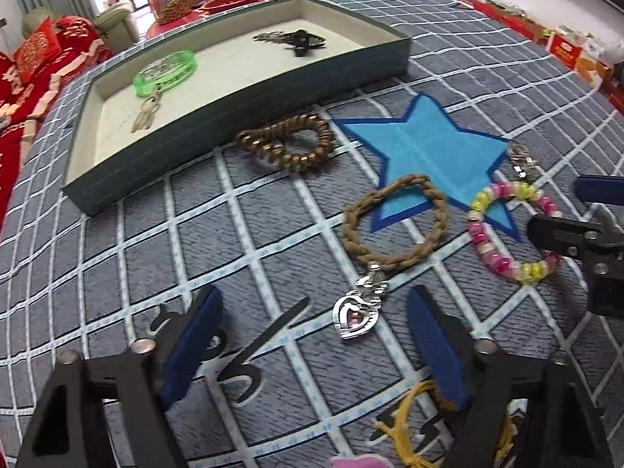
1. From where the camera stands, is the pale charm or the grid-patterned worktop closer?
The grid-patterned worktop sits closer.
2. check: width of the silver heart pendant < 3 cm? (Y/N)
Y
